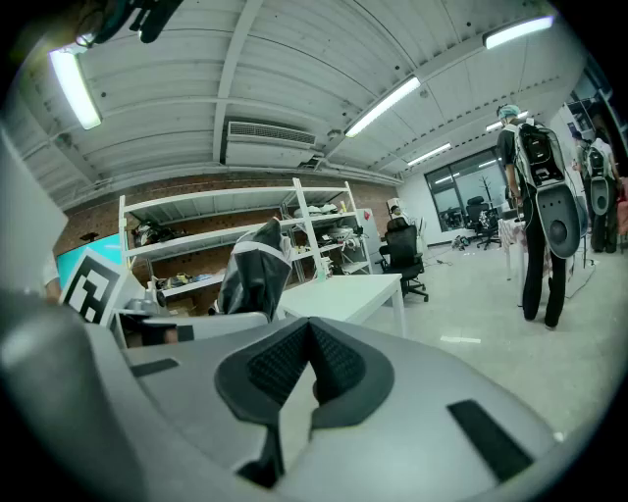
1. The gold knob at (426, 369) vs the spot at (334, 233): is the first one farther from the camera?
not in the image
